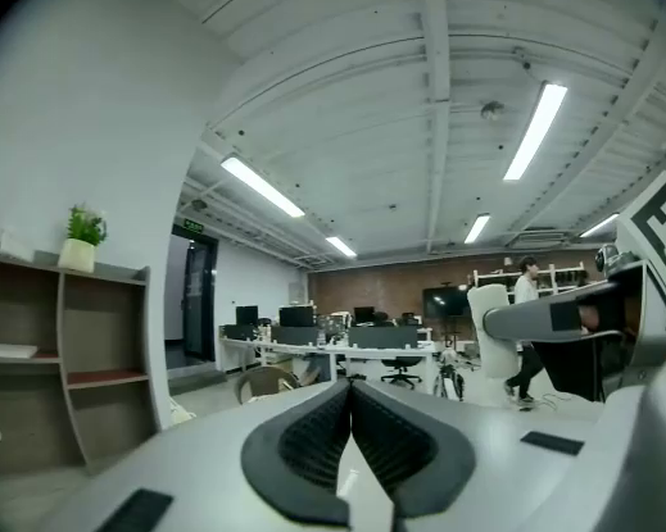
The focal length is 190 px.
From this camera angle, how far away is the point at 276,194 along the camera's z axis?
76.05 inches

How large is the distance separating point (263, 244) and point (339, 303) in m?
2.368

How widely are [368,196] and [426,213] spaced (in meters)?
1.128

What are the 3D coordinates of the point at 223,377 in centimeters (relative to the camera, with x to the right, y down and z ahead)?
(-182.9, 178.4, 264.9)

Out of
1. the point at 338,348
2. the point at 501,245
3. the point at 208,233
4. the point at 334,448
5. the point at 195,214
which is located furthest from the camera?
the point at 501,245

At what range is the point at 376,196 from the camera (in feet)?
8.814

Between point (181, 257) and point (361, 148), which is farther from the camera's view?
point (181, 257)

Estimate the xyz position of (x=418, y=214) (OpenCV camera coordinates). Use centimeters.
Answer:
(145.9, -90.9, 312.7)

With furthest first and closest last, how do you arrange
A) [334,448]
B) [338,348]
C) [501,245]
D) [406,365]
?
[501,245]
[406,365]
[338,348]
[334,448]

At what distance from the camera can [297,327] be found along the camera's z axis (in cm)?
235.8

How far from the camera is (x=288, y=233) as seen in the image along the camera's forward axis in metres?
3.590

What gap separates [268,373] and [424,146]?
2677 mm

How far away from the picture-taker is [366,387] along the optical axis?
0.092m

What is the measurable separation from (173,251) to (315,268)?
10.871 feet

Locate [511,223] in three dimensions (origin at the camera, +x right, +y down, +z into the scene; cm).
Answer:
(356.6, -96.9, 303.3)

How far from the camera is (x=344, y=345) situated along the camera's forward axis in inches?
83.68

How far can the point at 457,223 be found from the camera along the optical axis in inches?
130.89

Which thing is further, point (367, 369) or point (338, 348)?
point (367, 369)

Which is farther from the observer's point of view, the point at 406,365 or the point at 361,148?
the point at 406,365

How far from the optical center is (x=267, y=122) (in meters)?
1.512

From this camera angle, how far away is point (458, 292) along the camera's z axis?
12.467ft

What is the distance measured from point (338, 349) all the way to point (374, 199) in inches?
83.44

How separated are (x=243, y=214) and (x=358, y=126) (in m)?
2.006
